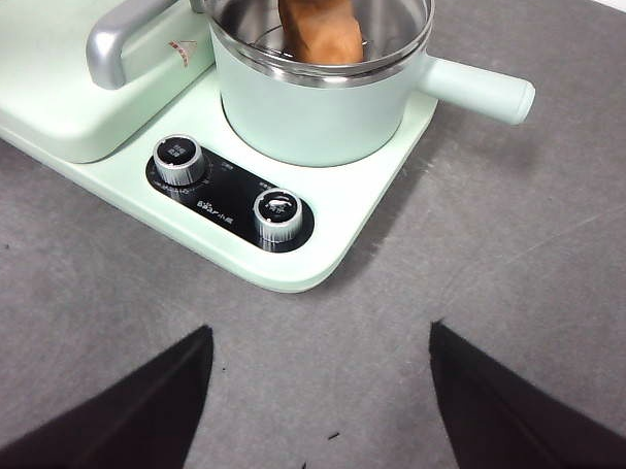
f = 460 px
**Question:** How distant is the point at x=208, y=417 from the point at x=8, y=114 (centimeters)?
**Answer:** Approx. 25.5 centimetres.

**Question:** Distance of the point at x=361, y=363 from the lens (centimeters)?
**Answer:** Approx. 33.8 centimetres.

**Question:** What's the depth to the point at x=270, y=354 (centimeters)?
**Answer:** Approx. 33.7 centimetres.

**Question:** Is the camera more than 80 centimetres away from the point at x=8, y=114? (Y/N)
**Answer:** N.

